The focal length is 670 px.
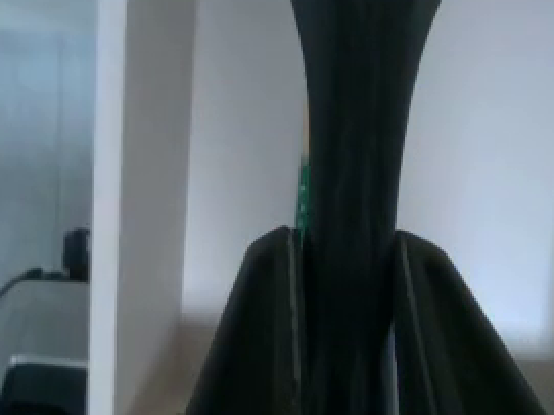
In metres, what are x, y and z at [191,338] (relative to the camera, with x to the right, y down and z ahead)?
(-0.074, 0.114, 0.575)

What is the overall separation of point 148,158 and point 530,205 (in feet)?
1.000

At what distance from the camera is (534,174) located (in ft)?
1.773

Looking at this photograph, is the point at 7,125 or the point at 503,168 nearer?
the point at 503,168

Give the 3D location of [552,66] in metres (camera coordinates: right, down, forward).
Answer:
(0.218, -0.110, 0.535)

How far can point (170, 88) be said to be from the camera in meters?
0.513

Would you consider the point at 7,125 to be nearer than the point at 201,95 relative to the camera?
No

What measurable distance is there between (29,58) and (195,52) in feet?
1.868

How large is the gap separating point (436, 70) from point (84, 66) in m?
0.624

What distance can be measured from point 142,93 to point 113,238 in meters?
0.100

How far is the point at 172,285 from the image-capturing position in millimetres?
549

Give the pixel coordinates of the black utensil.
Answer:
(360, 68)

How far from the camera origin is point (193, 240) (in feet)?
1.880

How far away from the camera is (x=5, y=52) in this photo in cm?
103.7

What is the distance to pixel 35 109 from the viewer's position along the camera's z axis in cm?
103.8

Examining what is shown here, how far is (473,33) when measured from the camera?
0.542 metres

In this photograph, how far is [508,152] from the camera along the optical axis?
54.3cm
